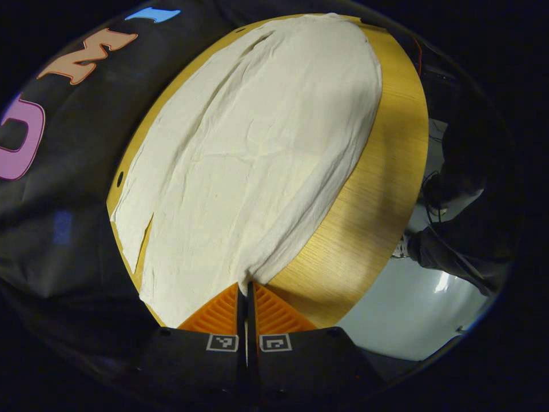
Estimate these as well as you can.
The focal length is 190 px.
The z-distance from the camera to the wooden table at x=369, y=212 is 11.2 centimeters.
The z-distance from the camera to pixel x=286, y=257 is 13.1 centimeters.
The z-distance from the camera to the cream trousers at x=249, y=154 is 16.7 centimeters.
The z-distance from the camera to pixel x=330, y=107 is 13.3 centimeters.
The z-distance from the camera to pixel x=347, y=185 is 12.2 centimeters.
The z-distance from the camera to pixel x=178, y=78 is 39.8 centimeters.
